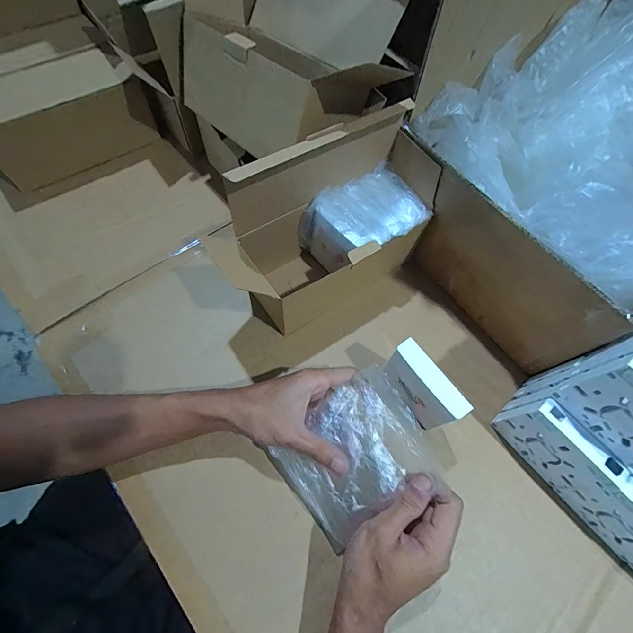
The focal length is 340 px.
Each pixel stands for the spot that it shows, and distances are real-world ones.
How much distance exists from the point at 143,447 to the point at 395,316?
32.0cm

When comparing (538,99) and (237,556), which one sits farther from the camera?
(538,99)

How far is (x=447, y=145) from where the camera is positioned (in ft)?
1.196

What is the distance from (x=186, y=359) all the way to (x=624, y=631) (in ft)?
1.698

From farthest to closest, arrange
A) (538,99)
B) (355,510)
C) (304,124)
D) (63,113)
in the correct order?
(63,113), (538,99), (304,124), (355,510)

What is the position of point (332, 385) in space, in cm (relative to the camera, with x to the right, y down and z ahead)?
(1.6, 6.9, 33.9)

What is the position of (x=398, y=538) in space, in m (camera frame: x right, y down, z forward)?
(0.067, 0.181, 0.278)

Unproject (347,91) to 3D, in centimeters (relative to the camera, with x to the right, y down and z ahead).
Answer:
(2.9, -21.4, 32.4)

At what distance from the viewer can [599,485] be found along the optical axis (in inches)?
12.21

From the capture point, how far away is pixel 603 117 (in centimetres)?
35.6

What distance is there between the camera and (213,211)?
0.513 metres

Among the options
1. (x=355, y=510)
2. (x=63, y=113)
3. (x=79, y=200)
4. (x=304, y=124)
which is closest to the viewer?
(x=355, y=510)

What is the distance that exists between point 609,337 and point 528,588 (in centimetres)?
25.6

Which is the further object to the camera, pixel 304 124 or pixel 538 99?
pixel 538 99

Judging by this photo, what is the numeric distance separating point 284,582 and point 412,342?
0.842ft

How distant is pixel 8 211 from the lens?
456mm

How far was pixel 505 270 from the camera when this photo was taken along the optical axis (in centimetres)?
36.9

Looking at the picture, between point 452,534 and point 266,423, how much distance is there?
17.5cm

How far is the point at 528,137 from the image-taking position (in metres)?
0.371

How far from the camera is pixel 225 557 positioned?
0.321m

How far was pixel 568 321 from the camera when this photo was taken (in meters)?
0.335

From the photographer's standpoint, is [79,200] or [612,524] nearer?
[612,524]

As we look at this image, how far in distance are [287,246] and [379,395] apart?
22.1 centimetres
